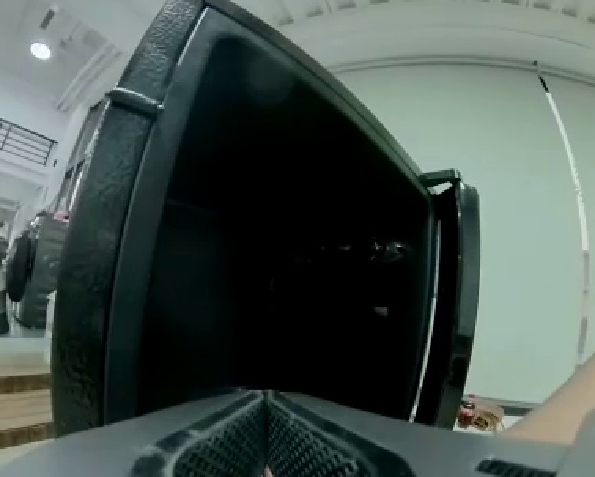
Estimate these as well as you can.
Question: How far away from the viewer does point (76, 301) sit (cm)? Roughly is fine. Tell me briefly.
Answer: The camera is separated from point (76, 301) by 7 centimeters.

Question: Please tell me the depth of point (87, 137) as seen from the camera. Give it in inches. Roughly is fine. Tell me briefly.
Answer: Point (87, 137) appears at a camera distance of 159 inches.

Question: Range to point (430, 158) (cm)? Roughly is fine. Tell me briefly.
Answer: Point (430, 158) sits 151 centimeters from the camera.

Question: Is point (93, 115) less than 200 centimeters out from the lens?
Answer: no

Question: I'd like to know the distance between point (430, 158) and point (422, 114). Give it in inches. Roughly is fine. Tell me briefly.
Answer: The distance of point (430, 158) from point (422, 114) is about 15 inches.

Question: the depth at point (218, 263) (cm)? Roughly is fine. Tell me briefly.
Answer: From the lens, point (218, 263) is about 45 centimeters away.

